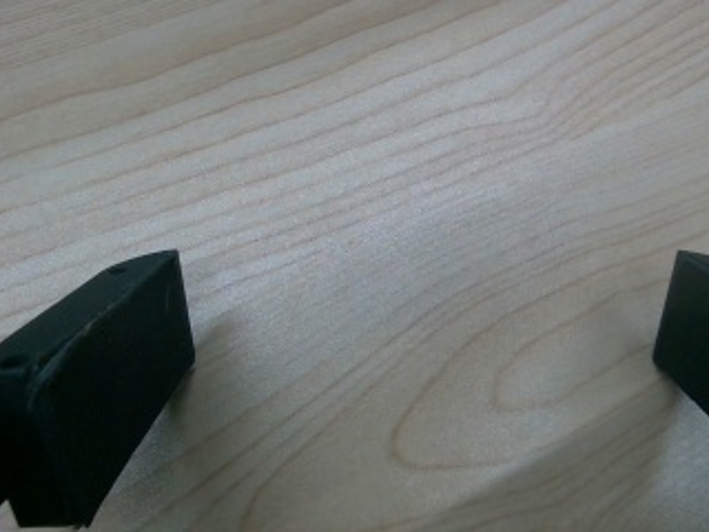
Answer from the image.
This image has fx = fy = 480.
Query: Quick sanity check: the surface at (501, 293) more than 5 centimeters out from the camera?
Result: yep
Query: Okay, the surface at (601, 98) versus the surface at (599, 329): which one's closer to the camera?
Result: surface at (599, 329)
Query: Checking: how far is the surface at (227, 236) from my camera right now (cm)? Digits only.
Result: 9.9
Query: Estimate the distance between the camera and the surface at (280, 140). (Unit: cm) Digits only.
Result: 10.8
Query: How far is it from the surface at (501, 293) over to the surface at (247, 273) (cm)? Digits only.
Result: 5.0
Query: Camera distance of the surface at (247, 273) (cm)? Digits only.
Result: 9.6
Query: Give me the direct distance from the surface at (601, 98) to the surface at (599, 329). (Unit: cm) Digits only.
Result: 5.8
